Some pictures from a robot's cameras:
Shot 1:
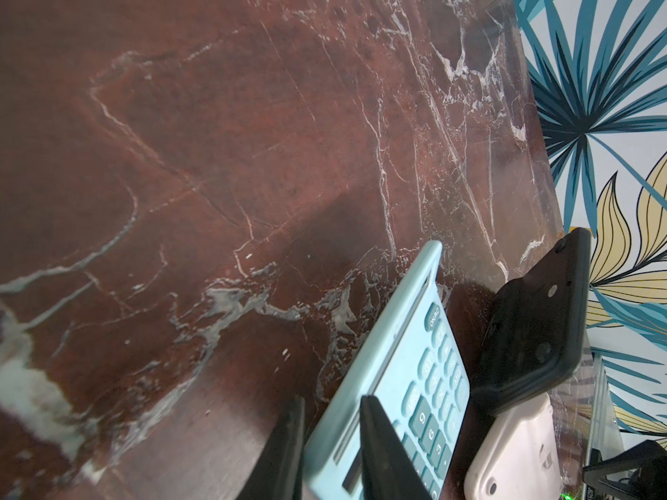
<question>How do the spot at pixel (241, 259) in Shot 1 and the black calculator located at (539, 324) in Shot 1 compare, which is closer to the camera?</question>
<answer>The spot at pixel (241, 259) in Shot 1.</answer>
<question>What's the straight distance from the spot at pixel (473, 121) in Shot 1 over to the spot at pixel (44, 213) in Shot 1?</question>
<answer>34.4 centimeters.</answer>
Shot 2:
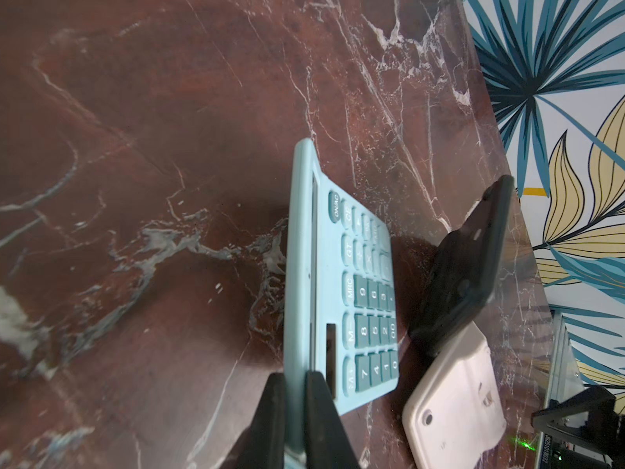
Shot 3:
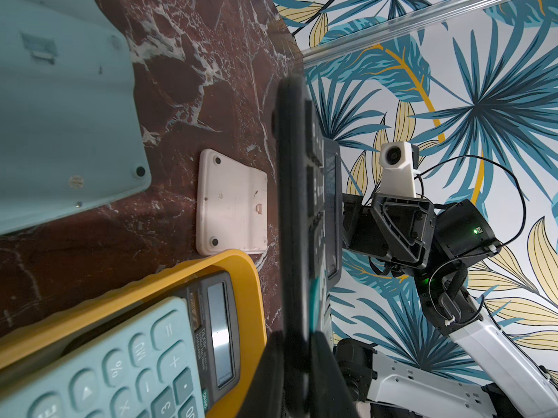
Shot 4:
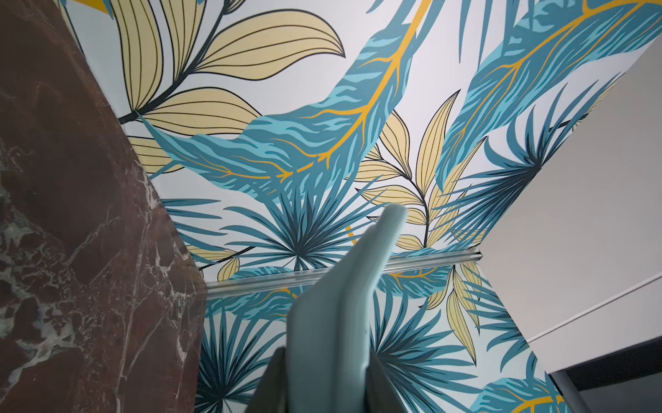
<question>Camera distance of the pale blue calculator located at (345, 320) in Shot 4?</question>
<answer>7.7 centimeters.</answer>
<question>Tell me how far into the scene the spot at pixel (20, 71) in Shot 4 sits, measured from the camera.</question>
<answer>22.0 centimeters.</answer>
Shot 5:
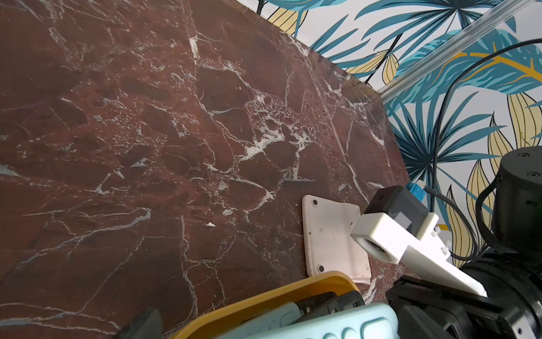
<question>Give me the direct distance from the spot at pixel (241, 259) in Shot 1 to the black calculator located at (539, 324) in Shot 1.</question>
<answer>19.8 centimeters.</answer>
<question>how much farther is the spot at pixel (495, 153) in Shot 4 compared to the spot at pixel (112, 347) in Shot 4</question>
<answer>33.9 centimeters.</answer>
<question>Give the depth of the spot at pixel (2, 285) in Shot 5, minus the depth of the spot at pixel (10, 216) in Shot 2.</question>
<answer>8.2 centimeters.</answer>
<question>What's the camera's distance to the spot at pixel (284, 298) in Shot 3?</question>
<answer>7.8 centimeters.</answer>
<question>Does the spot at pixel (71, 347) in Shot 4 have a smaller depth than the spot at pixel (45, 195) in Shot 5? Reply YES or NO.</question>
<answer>NO.</answer>
